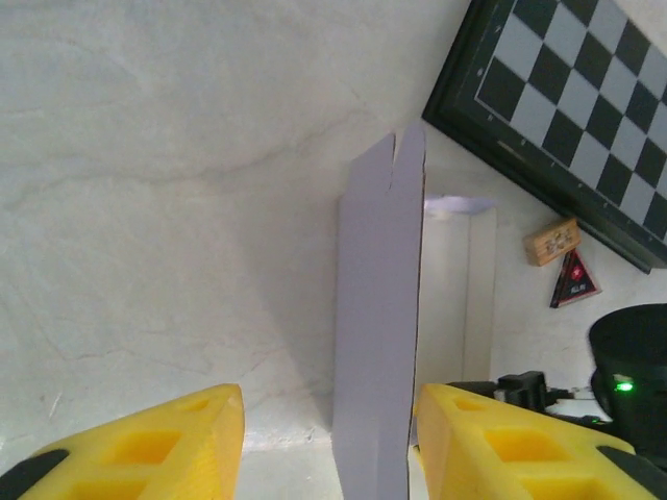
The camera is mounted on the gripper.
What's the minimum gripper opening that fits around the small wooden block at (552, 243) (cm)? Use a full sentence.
Width-wise, the small wooden block at (552, 243) comes in at 3.3cm.
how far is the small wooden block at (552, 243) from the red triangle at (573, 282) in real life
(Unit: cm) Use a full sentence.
The direct distance between the red triangle at (573, 282) and the small wooden block at (552, 243) works out to 5.9cm.
